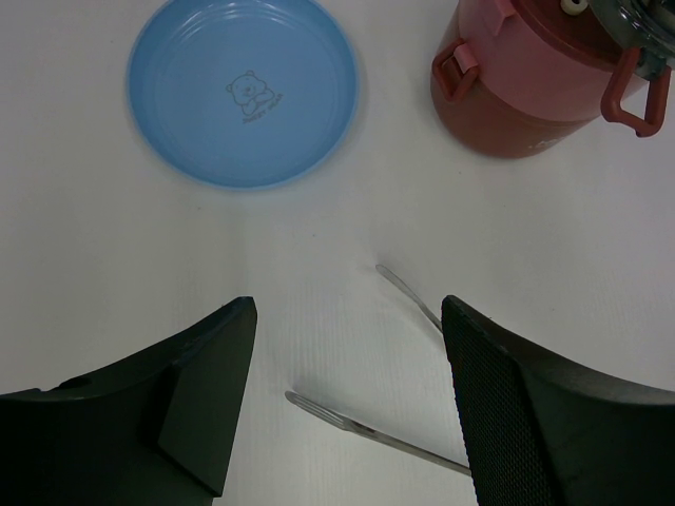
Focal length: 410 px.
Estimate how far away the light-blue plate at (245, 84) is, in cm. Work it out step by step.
Actual size ≈ 19.9 cm
Edge pixels: (129, 94), (357, 94)
Size in pixels = 357 - 129 = 228 px
Distance from the camera = focal length × actual size / size in pixels = 410 × 19.9 / 228 = 35.8 cm
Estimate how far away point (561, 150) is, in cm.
39.7
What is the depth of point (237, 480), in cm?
33.3
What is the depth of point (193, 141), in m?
0.364
